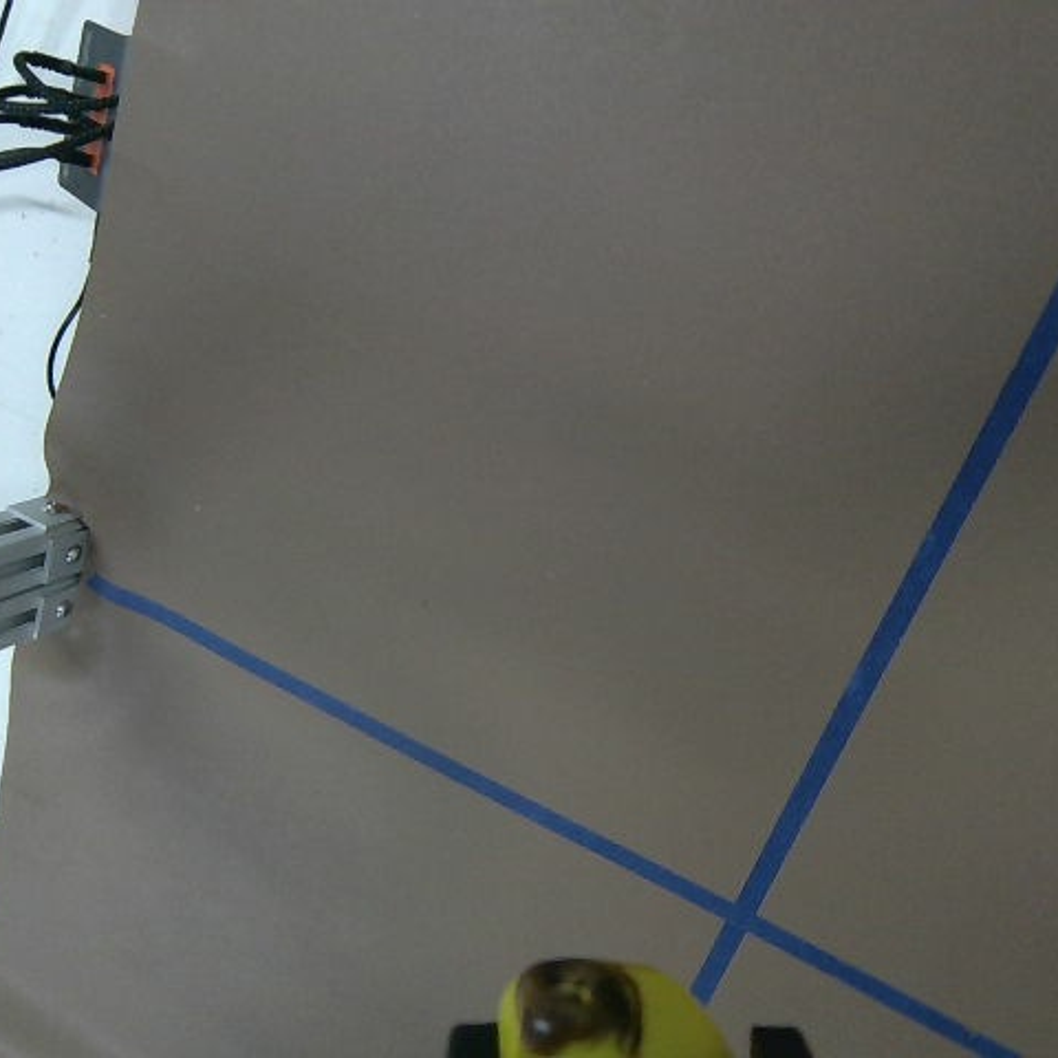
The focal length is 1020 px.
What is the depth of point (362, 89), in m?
0.419
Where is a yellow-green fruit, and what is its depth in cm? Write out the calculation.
Pixel: (574, 1008)
Endpoints: (501, 1008), (702, 1008)
Size in pixels = 702 - 501 = 201 px
Physical size ~ 3.0 cm
Distance from the camera = focal length * physical size / size in pixels = 1020 * 3.0 / 201 = 15.2 cm
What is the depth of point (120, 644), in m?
0.535
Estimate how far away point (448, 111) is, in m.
0.408
